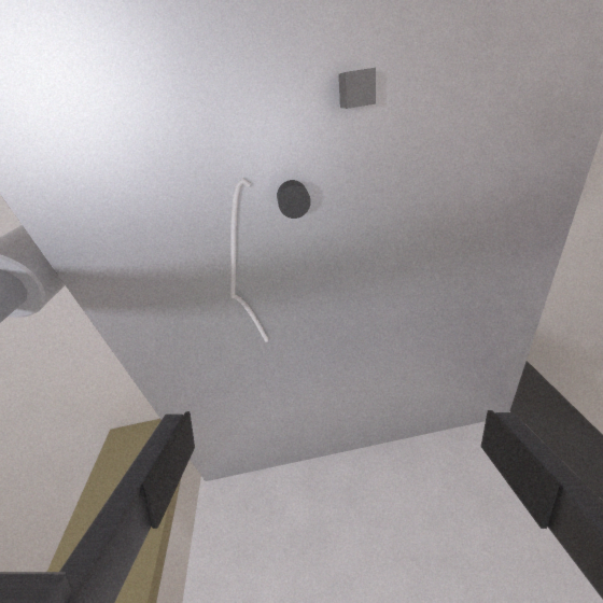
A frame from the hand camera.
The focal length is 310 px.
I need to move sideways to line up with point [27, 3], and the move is 242 mm left.
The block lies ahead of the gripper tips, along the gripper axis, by 251 mm.
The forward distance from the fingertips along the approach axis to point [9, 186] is 258 mm.
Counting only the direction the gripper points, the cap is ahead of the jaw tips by 273 mm.
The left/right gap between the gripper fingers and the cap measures 24 mm left.
